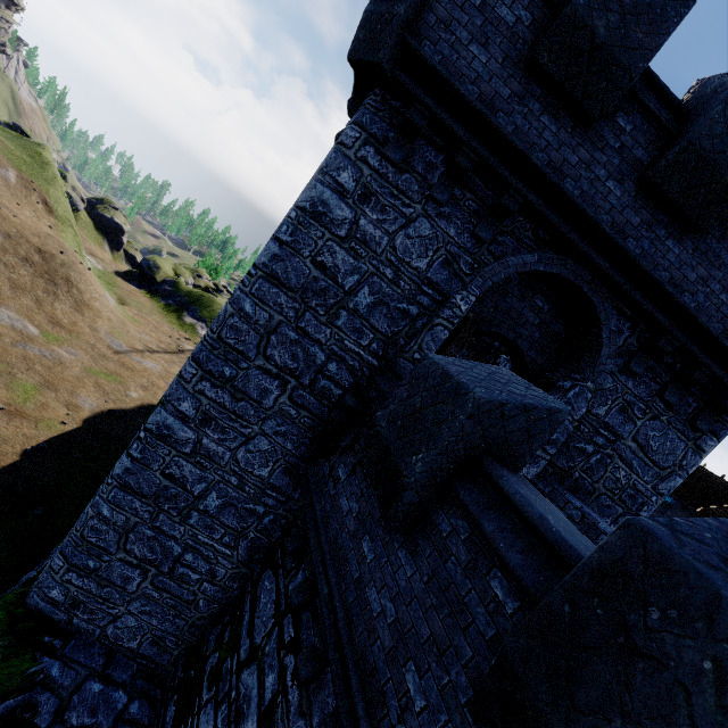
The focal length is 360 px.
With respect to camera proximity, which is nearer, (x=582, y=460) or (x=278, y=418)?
(x=278, y=418)

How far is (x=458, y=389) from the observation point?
13.1 ft

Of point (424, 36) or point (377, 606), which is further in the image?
point (424, 36)

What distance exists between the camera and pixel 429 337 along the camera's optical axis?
21.5 ft

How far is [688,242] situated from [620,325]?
5.43ft

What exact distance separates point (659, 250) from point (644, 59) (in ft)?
9.18

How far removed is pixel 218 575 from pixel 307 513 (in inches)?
121

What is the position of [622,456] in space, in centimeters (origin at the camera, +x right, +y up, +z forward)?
(537, -193, 756)

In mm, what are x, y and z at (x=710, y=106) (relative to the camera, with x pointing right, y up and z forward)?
(5133, 3818, 5395)

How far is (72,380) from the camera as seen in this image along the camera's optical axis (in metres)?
17.0

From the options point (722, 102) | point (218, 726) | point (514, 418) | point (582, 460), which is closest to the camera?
point (514, 418)

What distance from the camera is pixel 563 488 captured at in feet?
24.2

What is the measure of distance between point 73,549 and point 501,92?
1124 centimetres

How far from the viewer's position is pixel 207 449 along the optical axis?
6.96 meters

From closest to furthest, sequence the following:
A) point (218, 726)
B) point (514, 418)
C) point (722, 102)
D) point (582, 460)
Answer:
1. point (514, 418)
2. point (722, 102)
3. point (218, 726)
4. point (582, 460)

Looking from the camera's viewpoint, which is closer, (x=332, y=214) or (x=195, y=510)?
(x=332, y=214)

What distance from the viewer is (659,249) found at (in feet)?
20.3

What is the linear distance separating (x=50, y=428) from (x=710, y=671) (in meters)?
18.4

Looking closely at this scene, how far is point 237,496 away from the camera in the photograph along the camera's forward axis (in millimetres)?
7207

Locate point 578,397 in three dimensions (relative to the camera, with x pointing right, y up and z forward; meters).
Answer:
(4.17, -0.65, 7.07)

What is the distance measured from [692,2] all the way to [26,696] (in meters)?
15.6

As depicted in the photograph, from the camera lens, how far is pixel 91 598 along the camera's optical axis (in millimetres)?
7508

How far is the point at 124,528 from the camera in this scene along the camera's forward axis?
721cm
